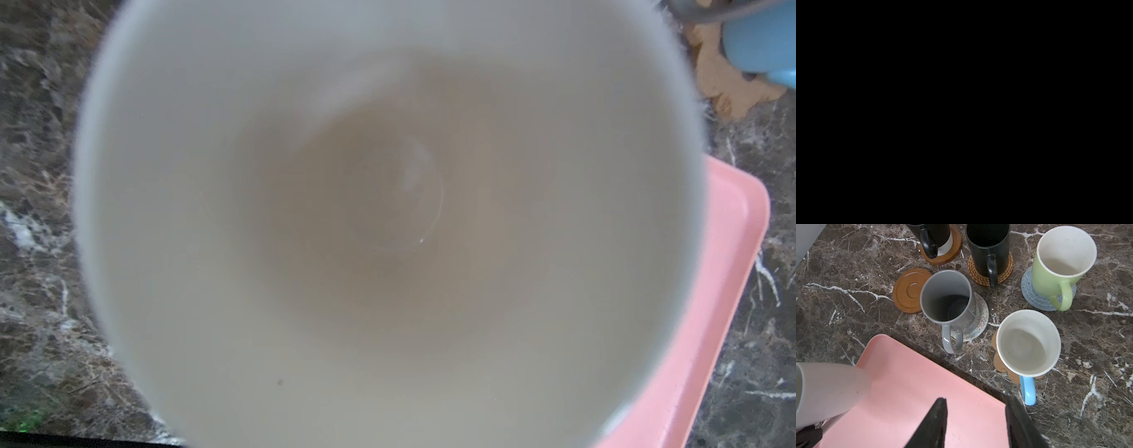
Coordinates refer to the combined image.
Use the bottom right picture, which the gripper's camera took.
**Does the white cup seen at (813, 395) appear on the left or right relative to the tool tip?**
I'd say left.

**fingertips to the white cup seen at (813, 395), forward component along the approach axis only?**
About 75 mm, forward only.

